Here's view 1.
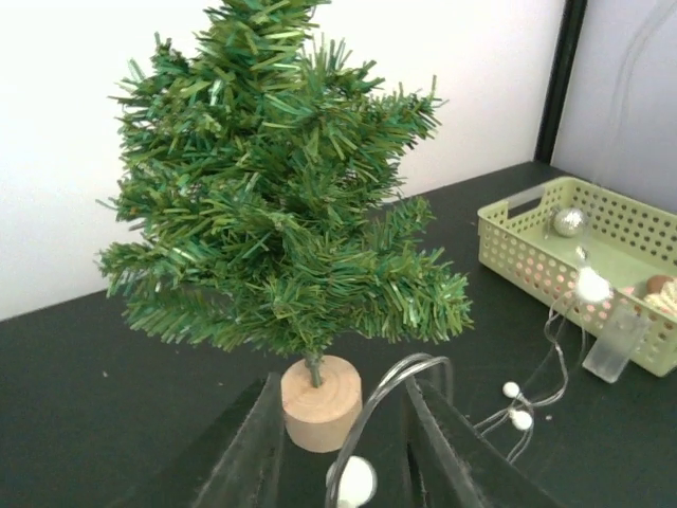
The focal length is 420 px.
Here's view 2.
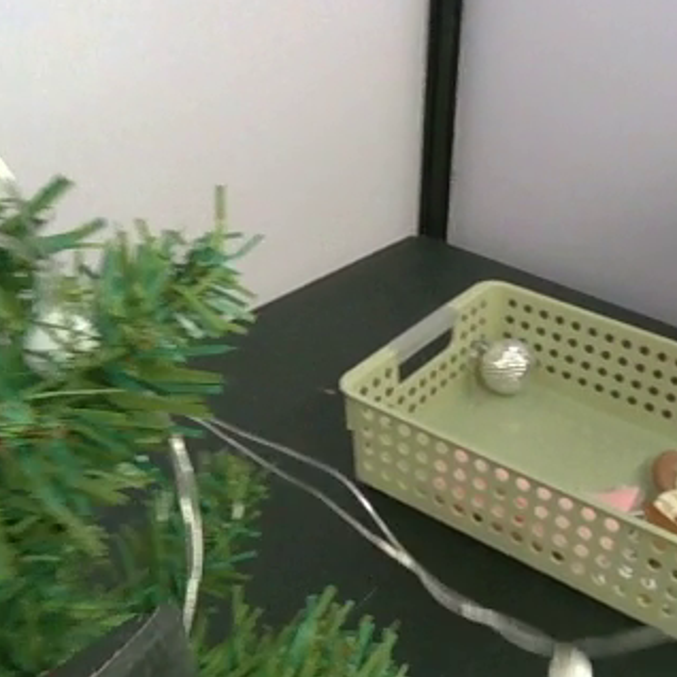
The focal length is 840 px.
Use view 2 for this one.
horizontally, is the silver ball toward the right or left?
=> right
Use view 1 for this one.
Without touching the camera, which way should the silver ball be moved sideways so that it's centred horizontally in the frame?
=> left
